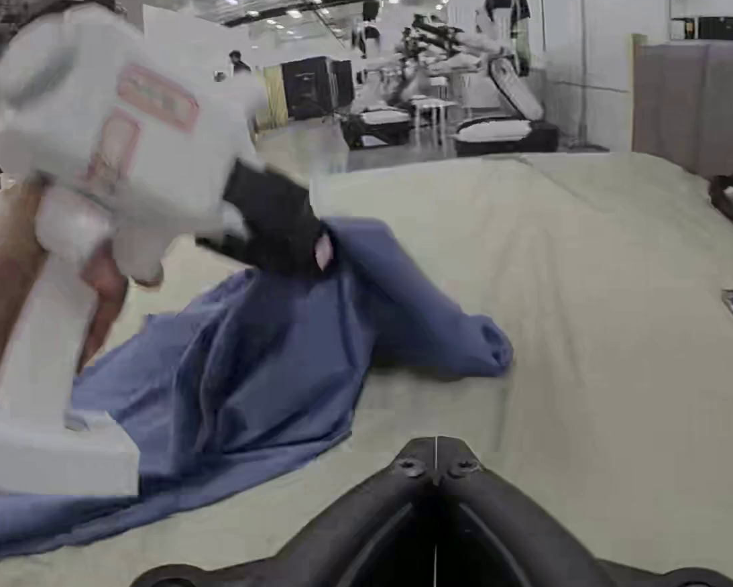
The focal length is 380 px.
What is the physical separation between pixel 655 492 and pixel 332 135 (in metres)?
4.282

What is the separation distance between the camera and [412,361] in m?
0.326

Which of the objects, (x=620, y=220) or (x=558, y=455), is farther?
(x=620, y=220)

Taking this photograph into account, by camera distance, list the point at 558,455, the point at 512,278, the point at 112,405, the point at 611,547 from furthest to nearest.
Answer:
1. the point at 512,278
2. the point at 112,405
3. the point at 558,455
4. the point at 611,547

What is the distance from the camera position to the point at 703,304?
30.3 cm

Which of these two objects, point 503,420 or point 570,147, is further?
point 570,147

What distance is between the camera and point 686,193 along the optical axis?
0.561 meters

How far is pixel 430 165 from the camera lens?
39.04 inches

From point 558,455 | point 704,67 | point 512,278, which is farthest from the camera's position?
point 704,67

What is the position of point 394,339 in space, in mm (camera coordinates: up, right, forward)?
(-38, 23, 314)

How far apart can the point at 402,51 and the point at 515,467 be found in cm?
390.5

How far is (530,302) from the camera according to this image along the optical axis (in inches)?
14.72

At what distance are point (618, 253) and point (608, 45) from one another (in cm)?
288.0

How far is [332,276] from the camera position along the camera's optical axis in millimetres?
290

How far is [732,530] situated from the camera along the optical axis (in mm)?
127

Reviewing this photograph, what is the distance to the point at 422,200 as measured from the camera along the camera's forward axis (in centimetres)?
71.9

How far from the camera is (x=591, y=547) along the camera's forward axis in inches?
6.35

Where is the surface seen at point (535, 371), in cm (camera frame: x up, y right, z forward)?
(-6.7, 13.9, 29.1)

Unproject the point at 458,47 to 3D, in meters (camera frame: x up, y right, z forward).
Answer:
(1.724, 0.578, 2.249)

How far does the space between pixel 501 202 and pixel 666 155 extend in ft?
1.844

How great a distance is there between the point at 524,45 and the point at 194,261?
2914 mm

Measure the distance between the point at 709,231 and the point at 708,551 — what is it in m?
0.527

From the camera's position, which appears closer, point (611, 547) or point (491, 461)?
point (611, 547)
